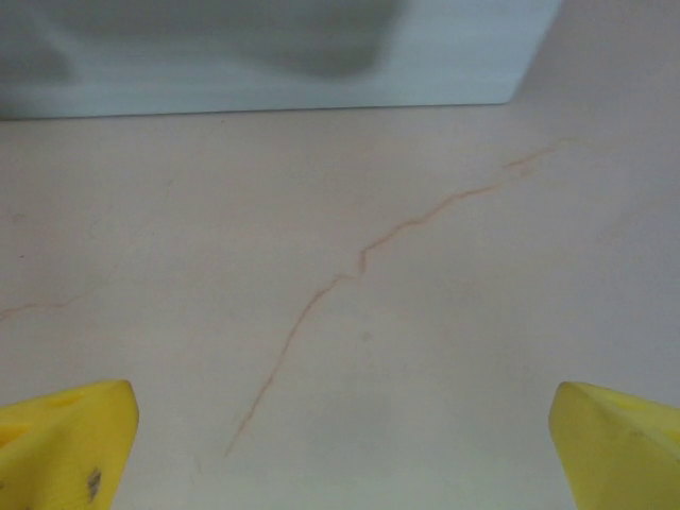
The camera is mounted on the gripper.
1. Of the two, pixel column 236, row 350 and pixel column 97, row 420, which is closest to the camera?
Pixel column 97, row 420.
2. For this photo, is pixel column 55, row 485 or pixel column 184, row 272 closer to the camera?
Pixel column 55, row 485.
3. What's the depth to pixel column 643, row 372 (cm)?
About 14.1 centimetres.
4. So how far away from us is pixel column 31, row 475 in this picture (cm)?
About 6.5 centimetres.
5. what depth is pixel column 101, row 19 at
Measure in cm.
About 14.4 centimetres.
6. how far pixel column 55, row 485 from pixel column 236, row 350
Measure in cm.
About 7.9 centimetres.
